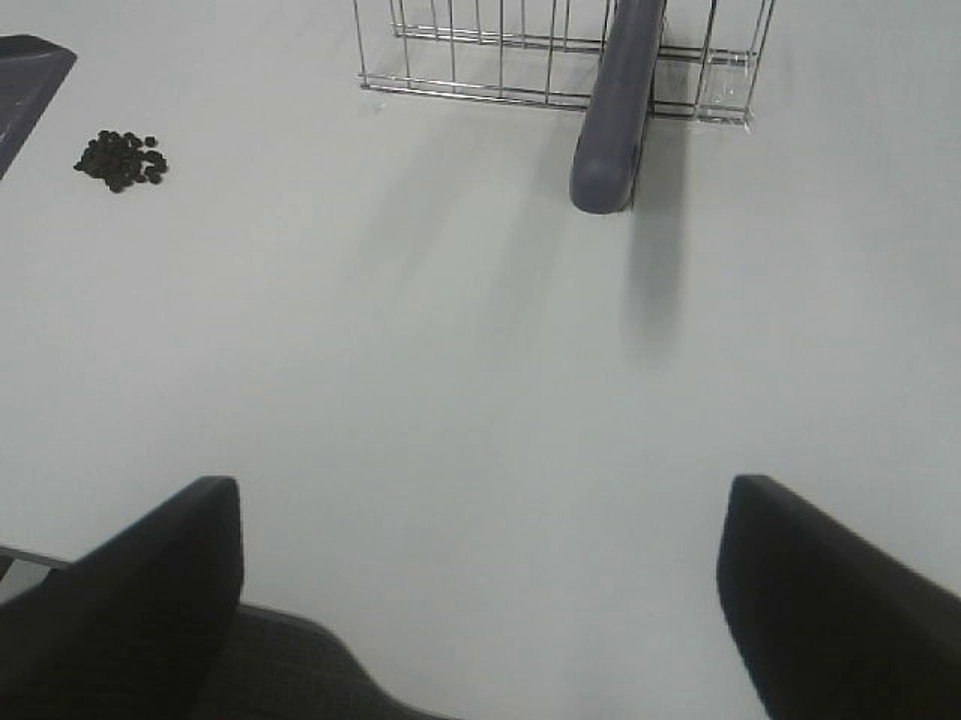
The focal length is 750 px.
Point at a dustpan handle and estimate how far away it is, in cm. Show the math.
Location: (608, 146)
Edges: (591, 99), (646, 110)
Size in the image = sqrt((646 - 591)^2 + (110 - 99)^2) = 56 px
Actual size: about 2.6 cm
Depth = focal length * actual size / size in the image = 750 * 2.6 / 56 = 34.8 cm
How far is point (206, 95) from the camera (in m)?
0.589
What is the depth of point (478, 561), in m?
0.350
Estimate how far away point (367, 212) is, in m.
0.502
